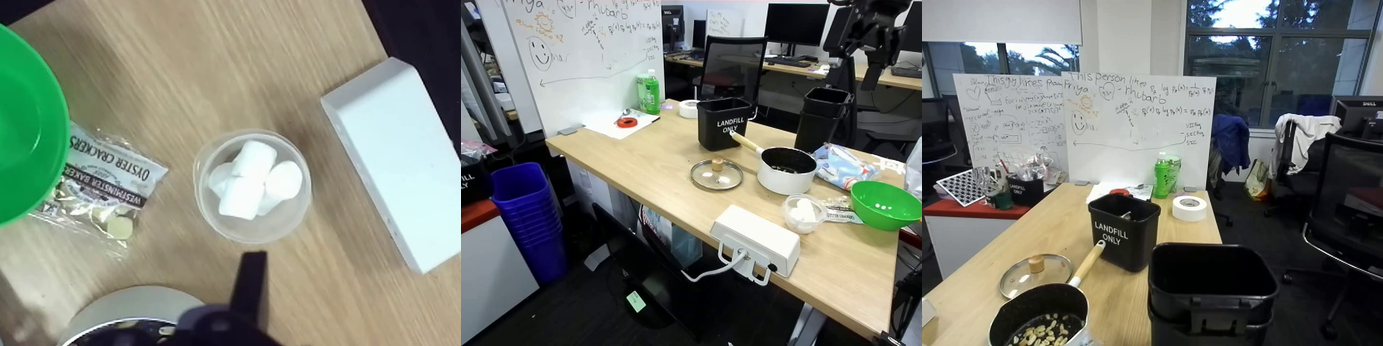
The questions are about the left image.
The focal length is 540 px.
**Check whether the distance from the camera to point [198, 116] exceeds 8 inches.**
yep

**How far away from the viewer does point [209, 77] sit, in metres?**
Close to 0.486 metres.

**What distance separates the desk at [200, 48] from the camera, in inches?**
The depth is 19.0 inches.

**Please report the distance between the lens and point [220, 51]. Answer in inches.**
Roughly 19.0 inches from the viewpoint.

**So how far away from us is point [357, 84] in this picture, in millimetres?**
Around 469 millimetres.

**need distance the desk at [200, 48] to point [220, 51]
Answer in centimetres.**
Around 1.8 centimetres.

